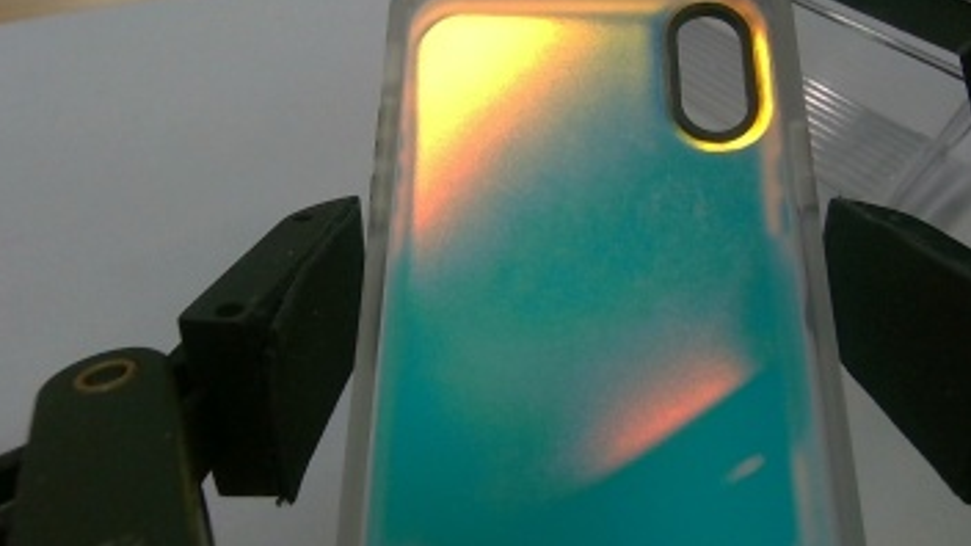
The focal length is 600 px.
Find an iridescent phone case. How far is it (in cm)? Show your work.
Location: (597, 406)
Endpoints: (368, 255), (820, 255)
Apparent span = 820 - 368 = 452 px
Physical span: about 6.6 cm
Depth = focal length * physical span / apparent span = 600 * 6.6 / 452 = 8.8 cm
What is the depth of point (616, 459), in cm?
7.9
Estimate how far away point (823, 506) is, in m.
0.077
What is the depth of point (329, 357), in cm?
8.0
